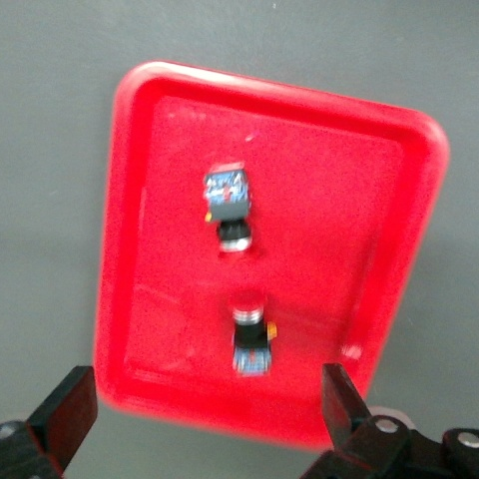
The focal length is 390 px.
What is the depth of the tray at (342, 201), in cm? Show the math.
Actual size ~ 33.6 cm
Edges: (222, 430), (290, 86)
Size in pixels = sqrt((290 - 222)**2 + (430 - 86)**2) = 351 px
Distance = focal length * actual size / size in pixels = 390 * 33.6 / 351 = 37.3 cm
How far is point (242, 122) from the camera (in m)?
0.328
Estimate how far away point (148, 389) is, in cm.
40.7
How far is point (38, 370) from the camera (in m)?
0.424
